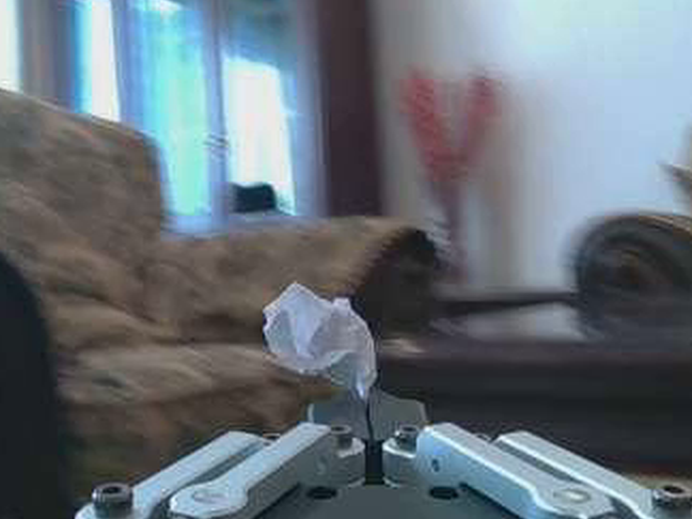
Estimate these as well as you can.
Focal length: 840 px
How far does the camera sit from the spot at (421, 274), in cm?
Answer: 164.5 centimetres
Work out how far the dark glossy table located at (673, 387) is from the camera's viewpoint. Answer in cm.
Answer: 57.5 centimetres
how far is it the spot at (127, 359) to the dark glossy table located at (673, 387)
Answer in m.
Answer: 0.764 metres
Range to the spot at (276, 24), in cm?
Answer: 301.2 centimetres
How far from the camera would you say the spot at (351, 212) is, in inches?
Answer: 115.9 inches
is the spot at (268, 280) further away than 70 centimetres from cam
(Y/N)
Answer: Y
